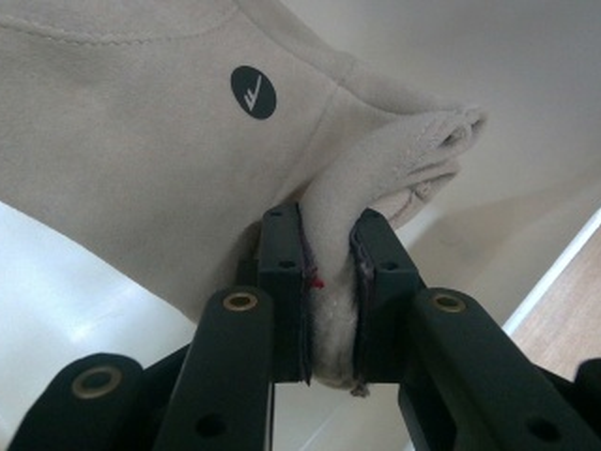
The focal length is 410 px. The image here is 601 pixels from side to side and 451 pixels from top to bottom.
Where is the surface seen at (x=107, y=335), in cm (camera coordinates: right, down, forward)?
(-8.4, 4.8, 17.4)

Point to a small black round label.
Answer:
(252, 91)

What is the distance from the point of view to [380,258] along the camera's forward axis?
8.2 cm

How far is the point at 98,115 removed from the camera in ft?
0.322

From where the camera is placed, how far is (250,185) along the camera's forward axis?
0.410ft

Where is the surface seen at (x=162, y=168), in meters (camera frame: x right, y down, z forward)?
(-0.038, -0.016, 0.110)

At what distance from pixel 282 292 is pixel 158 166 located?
5.5 centimetres

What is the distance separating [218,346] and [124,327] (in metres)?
0.135

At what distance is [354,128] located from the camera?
15.1cm

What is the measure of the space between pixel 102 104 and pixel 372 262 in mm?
76

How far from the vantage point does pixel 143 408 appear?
0.057 meters

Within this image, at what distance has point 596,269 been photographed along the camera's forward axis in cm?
19.6

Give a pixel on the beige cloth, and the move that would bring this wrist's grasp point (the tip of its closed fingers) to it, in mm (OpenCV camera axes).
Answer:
(331, 311), offset (2, 10, -28)

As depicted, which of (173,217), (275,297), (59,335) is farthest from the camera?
(59,335)

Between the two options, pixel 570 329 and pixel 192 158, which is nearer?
pixel 192 158

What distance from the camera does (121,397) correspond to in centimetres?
5.3

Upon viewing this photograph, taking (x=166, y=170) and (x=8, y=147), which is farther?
(x=166, y=170)

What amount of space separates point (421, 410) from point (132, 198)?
0.269 feet

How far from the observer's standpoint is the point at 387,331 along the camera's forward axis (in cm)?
8.0
